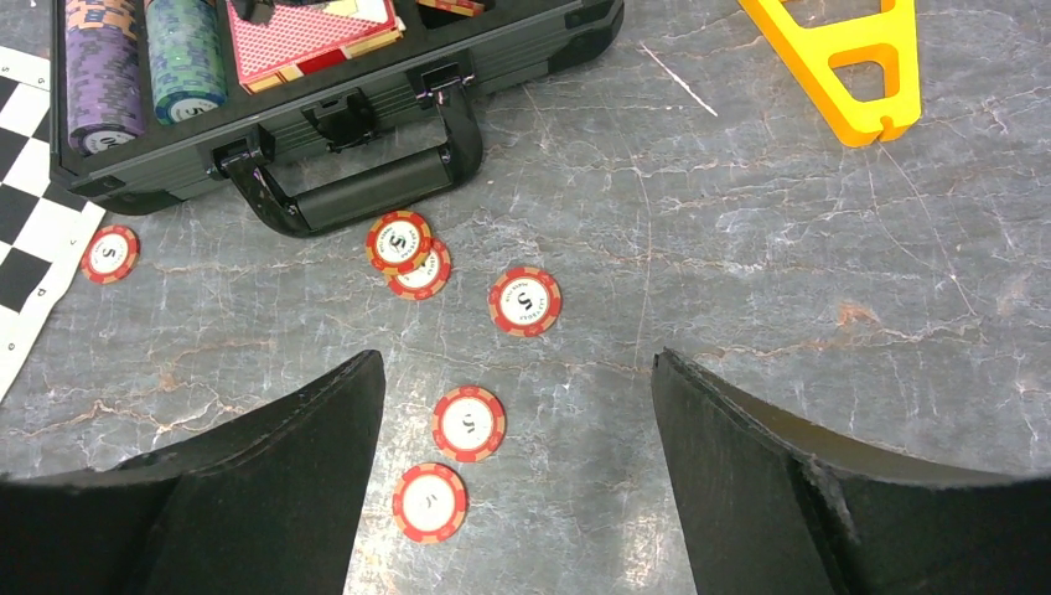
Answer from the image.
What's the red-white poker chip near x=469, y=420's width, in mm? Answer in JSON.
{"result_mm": 40}
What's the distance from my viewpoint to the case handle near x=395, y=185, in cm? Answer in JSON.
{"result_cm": 30.7}
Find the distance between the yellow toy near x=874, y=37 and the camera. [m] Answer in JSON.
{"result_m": 0.294}
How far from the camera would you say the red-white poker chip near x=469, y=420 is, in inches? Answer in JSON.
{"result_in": 11.2}
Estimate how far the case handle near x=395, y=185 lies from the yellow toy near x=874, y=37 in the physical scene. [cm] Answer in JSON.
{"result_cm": 27.9}
